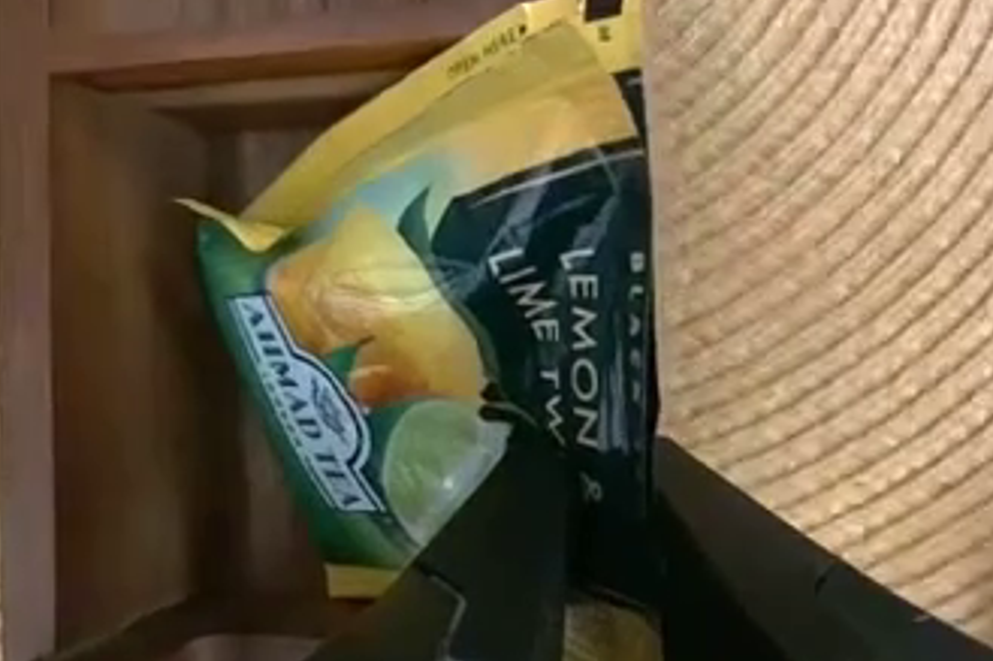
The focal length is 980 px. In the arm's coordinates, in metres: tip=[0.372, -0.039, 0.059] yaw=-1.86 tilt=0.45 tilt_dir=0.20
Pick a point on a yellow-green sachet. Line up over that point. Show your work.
Yellow-green sachet: at (439, 330)
Going straight down, the gripper lands at: (661, 446)
Gap right in the image ≈ -0.019 m
Gap up in the image ≈ 0.018 m
Image right, in the arm's axes = (cos(yaw), sin(yaw)) = (cos(-1.86), sin(-1.86)) = (-0.285, -0.958)
Image up, in the arm's axes = (-sin(yaw), cos(yaw)) = (0.958, -0.285)
Move = gap right × image right + gap up × image up = -0.019 × (-0.285, -0.958) + 0.018 × (0.958, -0.285) = (0.023, 0.013) m
Goal = tip + move = (0.372, -0.039) + (0.023, 0.013) = (0.395, -0.026) m
Distance to move = √(0.023² + 0.013²) = 0.026 m
Already lined up (within 0.02 m)? 0.026 ≥ 0.02, so no
